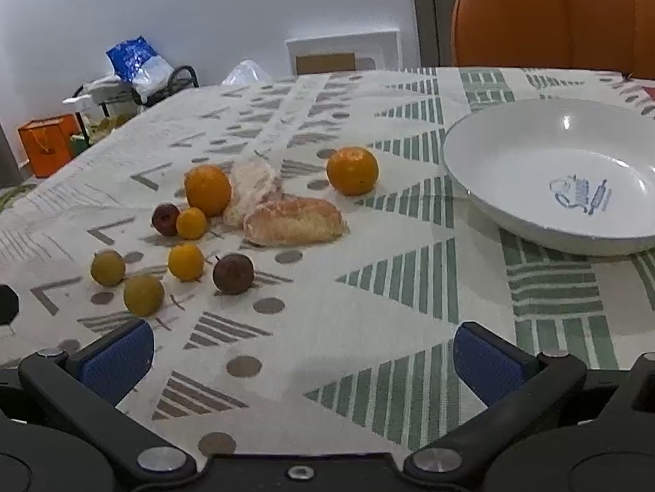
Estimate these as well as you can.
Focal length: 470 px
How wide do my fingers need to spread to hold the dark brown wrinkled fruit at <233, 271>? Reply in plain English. The estimated width of the dark brown wrinkled fruit at <233, 271> is 2.6 cm.
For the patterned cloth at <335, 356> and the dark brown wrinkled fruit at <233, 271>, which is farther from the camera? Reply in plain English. Out of the patterned cloth at <335, 356> and the dark brown wrinkled fruit at <233, 271>, the one further from the camera is the dark brown wrinkled fruit.
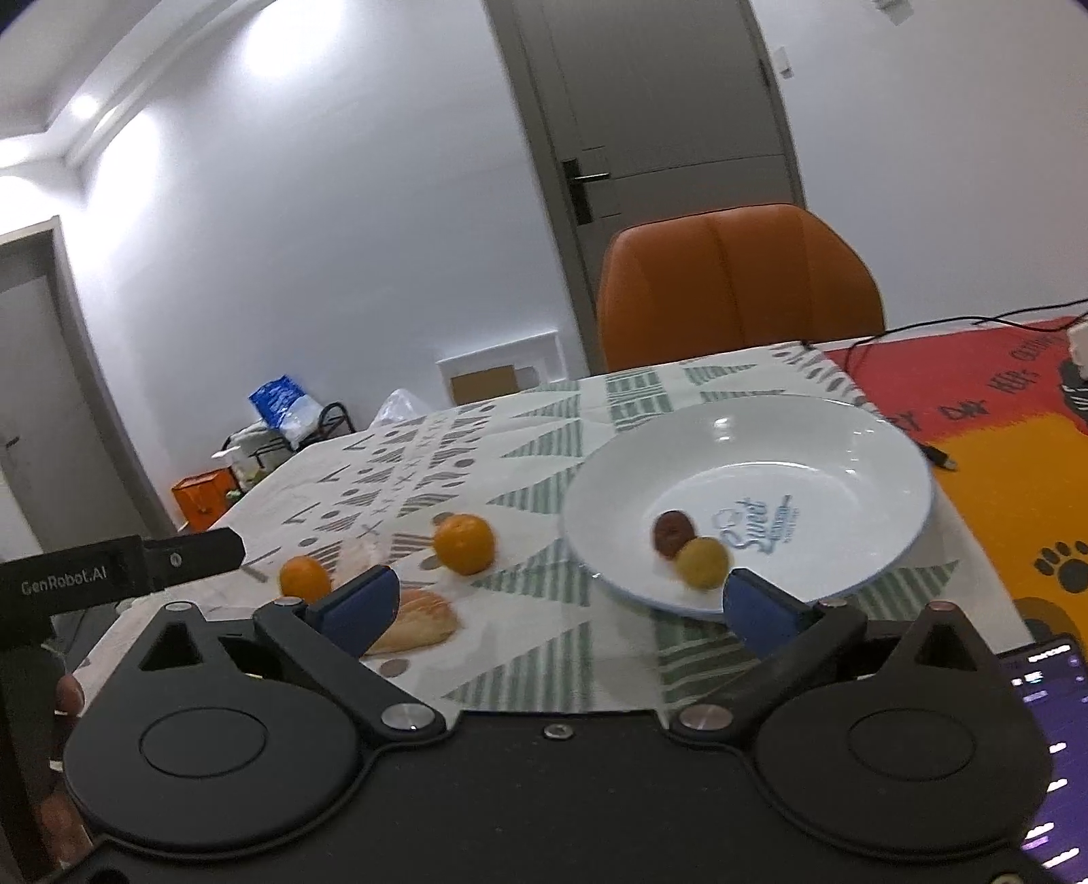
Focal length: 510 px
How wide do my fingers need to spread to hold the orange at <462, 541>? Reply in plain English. The estimated width of the orange at <462, 541> is 4.0 cm.
